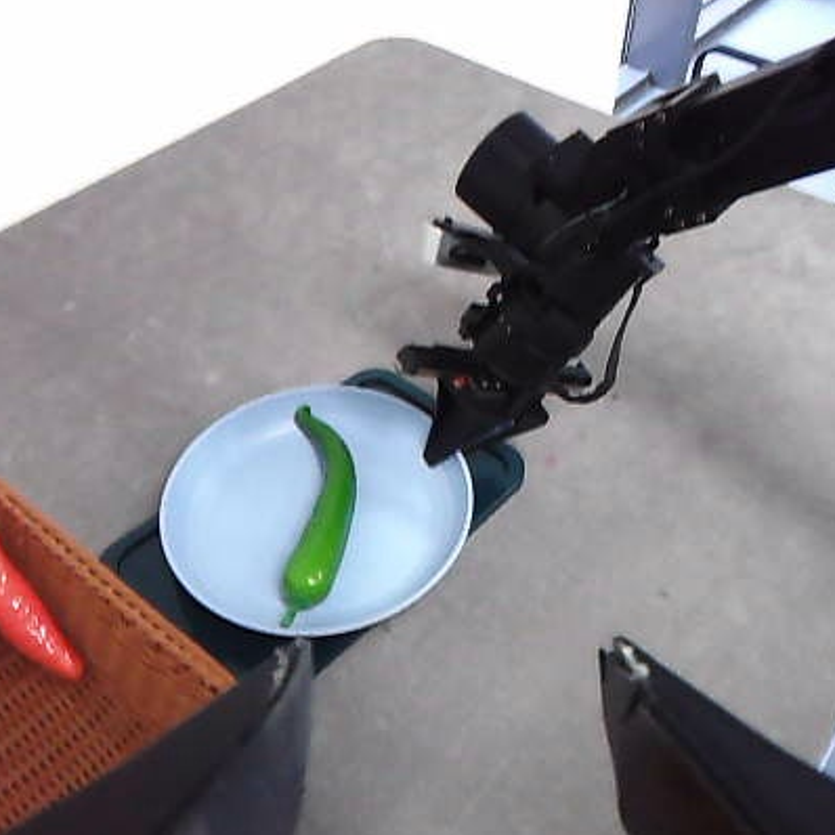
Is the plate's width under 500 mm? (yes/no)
yes

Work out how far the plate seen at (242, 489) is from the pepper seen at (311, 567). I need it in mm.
My estimate is 98 mm.

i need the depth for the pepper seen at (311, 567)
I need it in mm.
It's about 601 mm away.

